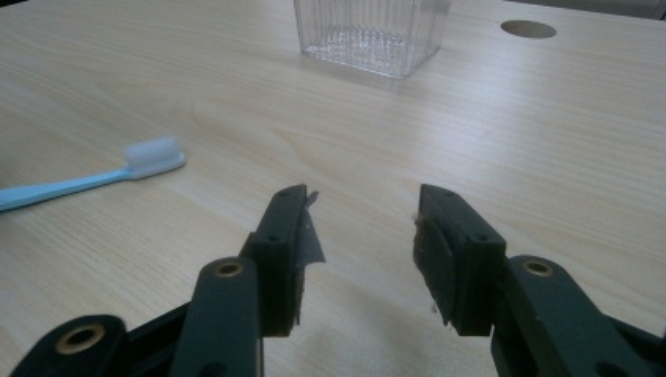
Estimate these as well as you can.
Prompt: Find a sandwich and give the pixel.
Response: no sandwich in this image

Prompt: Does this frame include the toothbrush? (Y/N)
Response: Y

